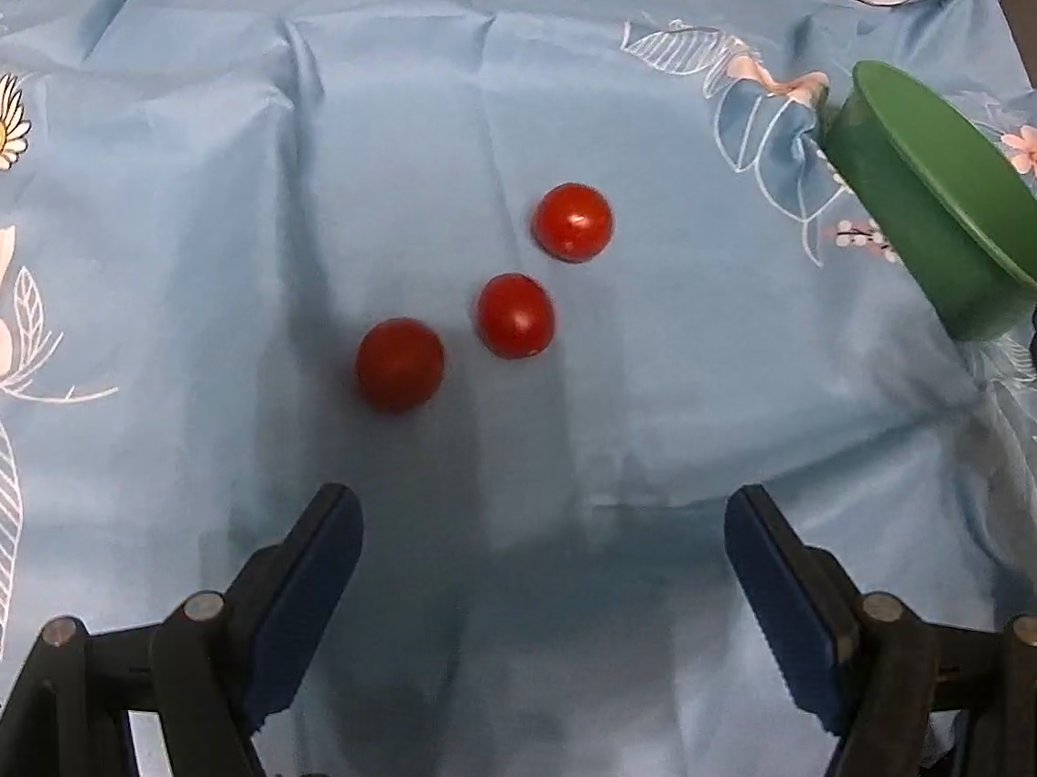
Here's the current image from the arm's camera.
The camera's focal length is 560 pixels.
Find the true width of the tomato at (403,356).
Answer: Around 2.7 centimetres, I'd say.
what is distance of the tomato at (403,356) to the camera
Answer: 16.1 centimetres from the camera.
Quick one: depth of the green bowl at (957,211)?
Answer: The depth is 21.6 centimetres.
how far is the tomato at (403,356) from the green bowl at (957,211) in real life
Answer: Around 25.8 centimetres, point to point.
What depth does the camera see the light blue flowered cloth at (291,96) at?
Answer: Its depth is about 20.6 centimetres.
